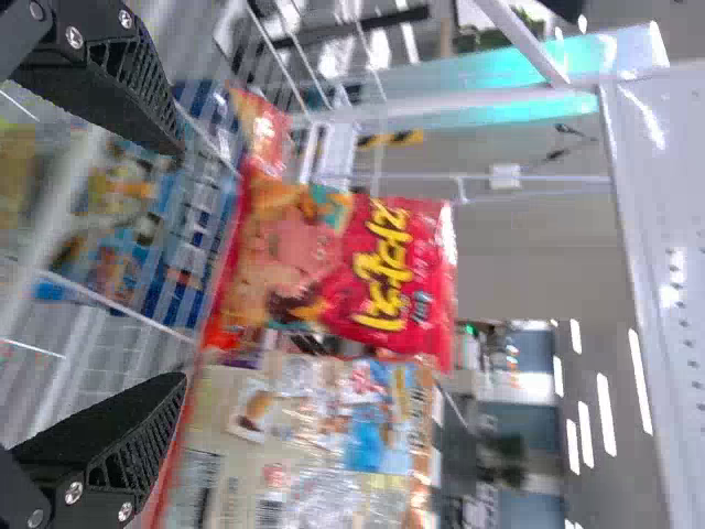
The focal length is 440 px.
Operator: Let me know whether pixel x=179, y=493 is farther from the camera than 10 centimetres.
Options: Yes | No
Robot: Yes
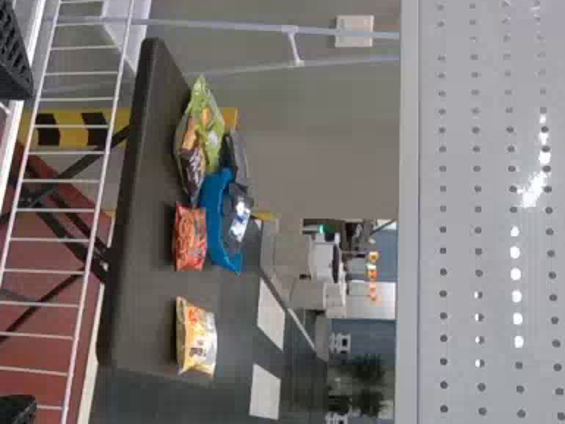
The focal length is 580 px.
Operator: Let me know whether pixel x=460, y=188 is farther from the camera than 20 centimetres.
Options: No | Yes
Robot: Yes
